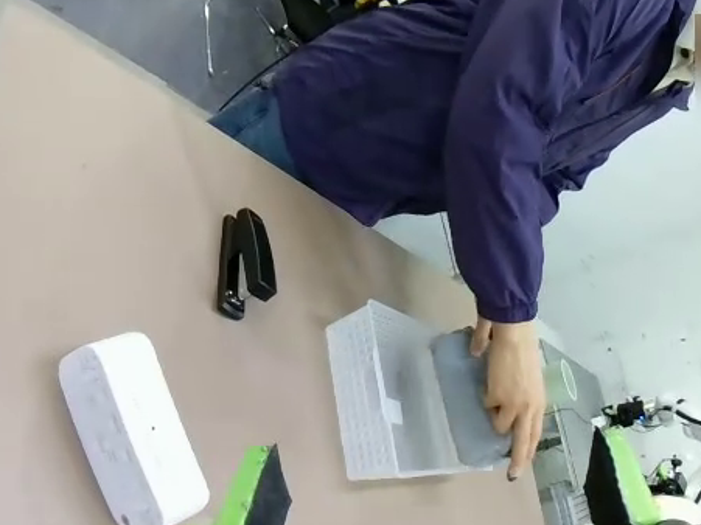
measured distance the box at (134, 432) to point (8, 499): 0.105m
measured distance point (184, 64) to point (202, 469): 1.967m
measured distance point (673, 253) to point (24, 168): 3.523m
